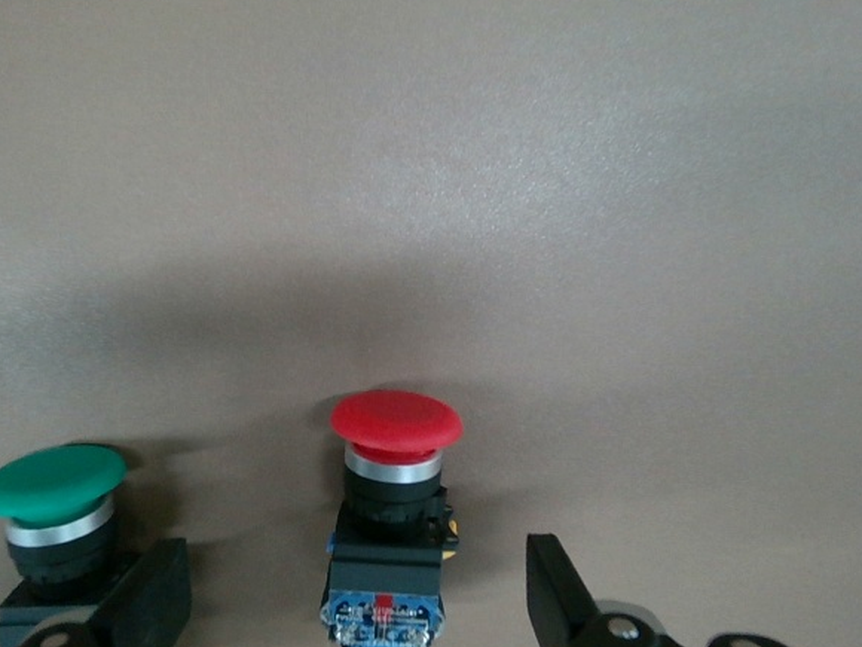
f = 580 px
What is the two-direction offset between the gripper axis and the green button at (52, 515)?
left by 9 cm, up by 1 cm
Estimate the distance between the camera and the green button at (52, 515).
16 cm
